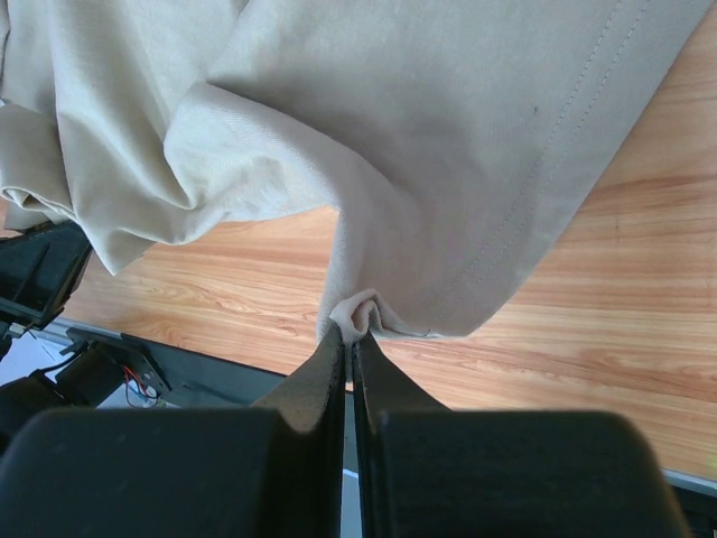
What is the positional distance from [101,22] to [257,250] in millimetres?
148

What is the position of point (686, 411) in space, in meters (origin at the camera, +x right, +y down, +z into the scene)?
(0.154, 0.067, 0.198)

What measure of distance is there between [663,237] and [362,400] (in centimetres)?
14.2

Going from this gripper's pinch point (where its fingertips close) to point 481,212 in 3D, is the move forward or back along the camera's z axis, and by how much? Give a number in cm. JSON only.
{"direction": "forward", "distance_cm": 3.5}

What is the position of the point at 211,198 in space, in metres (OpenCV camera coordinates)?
(-0.085, -0.041, 0.259)

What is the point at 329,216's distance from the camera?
23.6 centimetres

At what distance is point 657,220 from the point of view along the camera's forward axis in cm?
15.6

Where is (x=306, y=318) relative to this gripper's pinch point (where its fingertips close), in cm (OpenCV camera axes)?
(-3.2, 1.6, 15.8)

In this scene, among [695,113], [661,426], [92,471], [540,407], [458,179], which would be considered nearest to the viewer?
[92,471]

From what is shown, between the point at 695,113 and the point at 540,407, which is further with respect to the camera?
the point at 540,407

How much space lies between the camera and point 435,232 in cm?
19.2

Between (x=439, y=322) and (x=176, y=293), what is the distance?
0.273 m

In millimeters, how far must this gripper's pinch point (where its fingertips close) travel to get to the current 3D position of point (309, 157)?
67

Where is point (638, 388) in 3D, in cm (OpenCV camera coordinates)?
(13.5, 5.8, 20.4)

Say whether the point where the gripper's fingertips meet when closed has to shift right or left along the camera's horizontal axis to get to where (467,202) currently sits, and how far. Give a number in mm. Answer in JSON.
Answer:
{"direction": "right", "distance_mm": 50}

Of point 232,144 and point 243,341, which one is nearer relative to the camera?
point 232,144

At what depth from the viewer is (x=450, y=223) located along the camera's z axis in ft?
0.626

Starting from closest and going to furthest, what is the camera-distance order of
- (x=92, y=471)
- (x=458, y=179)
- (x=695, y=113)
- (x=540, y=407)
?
(x=92, y=471)
(x=695, y=113)
(x=458, y=179)
(x=540, y=407)

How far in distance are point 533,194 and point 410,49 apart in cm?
7.3

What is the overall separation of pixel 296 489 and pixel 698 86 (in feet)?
0.521

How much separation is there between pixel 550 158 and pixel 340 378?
0.118m

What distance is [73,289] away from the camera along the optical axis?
0.362 m

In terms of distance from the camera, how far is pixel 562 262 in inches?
7.27

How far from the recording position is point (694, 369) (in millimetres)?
184

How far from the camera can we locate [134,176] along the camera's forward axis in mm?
263

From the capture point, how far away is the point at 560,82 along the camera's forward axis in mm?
145

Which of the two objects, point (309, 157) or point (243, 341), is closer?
point (309, 157)
